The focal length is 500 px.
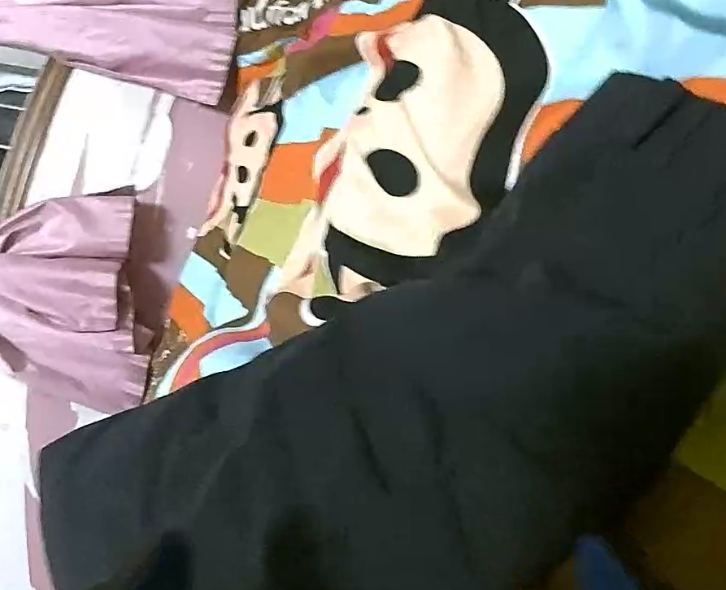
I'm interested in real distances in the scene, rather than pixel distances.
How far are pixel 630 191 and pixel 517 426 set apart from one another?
101mm

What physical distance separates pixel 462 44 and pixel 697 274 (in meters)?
0.246

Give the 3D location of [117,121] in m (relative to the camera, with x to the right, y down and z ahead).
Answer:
(-0.568, -0.430, 1.023)

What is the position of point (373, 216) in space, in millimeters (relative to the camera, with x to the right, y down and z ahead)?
(7, -57, 362)

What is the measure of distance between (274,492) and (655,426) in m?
0.124

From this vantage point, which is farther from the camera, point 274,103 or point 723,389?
point 274,103

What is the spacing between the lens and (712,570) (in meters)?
0.092

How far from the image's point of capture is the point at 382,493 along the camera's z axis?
139 millimetres

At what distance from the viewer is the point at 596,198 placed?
17.5 centimetres

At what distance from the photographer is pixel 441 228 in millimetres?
316

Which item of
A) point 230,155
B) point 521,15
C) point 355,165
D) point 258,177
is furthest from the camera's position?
point 230,155

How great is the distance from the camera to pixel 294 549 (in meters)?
0.137

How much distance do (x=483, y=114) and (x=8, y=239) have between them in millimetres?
1096

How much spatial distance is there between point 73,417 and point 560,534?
127.2cm

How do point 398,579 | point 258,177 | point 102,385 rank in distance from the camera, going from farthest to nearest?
point 102,385 > point 258,177 > point 398,579

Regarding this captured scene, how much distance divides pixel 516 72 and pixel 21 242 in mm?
1101

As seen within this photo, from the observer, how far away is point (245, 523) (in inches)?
5.81

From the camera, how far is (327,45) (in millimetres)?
598

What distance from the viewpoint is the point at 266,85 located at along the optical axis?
87.8 cm

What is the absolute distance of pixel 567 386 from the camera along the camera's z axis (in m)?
0.139

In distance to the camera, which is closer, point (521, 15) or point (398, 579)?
point (398, 579)

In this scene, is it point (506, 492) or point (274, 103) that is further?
point (274, 103)

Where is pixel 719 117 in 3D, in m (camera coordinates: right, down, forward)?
(0.136, -0.078, 0.151)
